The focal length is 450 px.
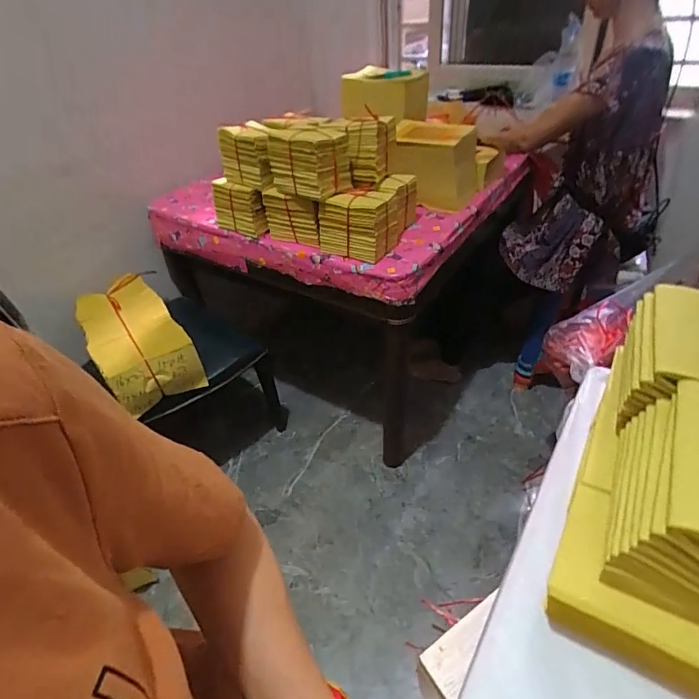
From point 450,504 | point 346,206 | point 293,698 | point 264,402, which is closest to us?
point 293,698

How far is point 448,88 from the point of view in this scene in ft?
6.181

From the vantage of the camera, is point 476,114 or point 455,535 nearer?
point 455,535

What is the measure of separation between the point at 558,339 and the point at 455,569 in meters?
0.735

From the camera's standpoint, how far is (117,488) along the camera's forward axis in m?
0.189

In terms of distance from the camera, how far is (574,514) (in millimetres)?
436

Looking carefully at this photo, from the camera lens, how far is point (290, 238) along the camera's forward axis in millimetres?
1256

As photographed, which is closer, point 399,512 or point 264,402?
point 399,512

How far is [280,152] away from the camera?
3.650 ft

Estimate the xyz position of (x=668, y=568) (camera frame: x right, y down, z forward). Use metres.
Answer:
(0.239, 0.164, 0.334)

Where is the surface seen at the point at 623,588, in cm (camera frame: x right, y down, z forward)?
(23.1, 20.1, 37.5)

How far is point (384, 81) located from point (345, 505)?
1.430 meters

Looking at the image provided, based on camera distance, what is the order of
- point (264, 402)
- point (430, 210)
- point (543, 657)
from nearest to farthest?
1. point (543, 657)
2. point (430, 210)
3. point (264, 402)

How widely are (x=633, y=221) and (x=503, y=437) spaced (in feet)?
2.803

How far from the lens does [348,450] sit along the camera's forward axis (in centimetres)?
170.5

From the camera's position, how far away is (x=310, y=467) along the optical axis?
1.658 m

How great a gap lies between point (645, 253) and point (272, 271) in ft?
3.903

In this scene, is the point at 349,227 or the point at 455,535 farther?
the point at 455,535

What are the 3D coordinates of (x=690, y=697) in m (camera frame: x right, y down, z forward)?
(0.285, 0.290, 0.371)

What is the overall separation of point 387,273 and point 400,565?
0.883m

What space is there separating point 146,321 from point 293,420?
772mm

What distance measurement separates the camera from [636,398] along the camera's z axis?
0.451m

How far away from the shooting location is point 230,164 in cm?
124.5
